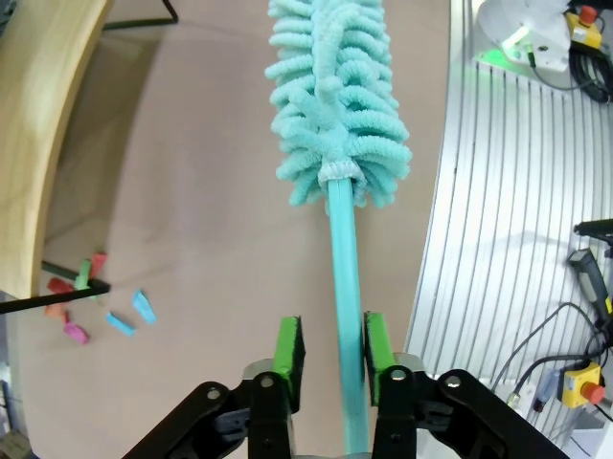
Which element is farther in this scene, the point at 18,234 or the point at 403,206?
the point at 403,206

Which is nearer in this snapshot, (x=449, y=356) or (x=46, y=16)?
(x=46, y=16)

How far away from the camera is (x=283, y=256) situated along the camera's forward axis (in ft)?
1.364

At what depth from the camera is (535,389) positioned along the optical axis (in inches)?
20.77

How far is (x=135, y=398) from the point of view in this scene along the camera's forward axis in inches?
16.33

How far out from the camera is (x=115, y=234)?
42.2 centimetres

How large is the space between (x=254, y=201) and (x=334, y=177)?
0.269 m

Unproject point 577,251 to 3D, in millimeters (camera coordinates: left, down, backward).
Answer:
(-518, 30, -534)

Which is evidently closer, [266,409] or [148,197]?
[266,409]

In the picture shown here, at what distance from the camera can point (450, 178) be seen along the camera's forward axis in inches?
22.03

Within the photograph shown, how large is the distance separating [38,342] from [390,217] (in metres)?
0.571

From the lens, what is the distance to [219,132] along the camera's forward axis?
42.1 cm

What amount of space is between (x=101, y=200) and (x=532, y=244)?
712 millimetres

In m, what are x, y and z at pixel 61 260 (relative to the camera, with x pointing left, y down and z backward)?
(0.368, 0.037, -0.424)

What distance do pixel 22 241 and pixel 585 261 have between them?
832 millimetres

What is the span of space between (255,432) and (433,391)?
0.055 meters

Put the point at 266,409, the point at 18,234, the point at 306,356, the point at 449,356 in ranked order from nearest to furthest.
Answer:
1. the point at 266,409
2. the point at 18,234
3. the point at 306,356
4. the point at 449,356

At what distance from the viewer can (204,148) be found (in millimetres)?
421

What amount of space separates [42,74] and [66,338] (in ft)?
1.224

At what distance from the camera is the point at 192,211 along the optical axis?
16.52 inches

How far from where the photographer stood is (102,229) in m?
0.423

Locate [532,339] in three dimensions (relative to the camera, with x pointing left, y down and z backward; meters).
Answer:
(-0.414, 0.195, -0.537)

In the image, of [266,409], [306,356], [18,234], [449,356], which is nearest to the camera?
[266,409]
